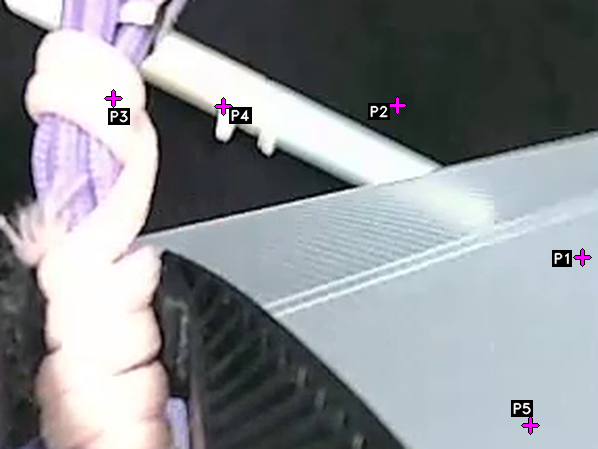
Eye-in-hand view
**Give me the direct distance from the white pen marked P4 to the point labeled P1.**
10.5 centimetres

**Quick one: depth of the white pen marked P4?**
25.4 centimetres

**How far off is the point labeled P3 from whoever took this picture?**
11.7 centimetres

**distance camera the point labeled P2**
26.9 centimetres

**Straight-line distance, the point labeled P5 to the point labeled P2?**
9.1 centimetres

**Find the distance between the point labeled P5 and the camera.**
26.4 centimetres

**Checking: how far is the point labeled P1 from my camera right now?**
27.1 centimetres

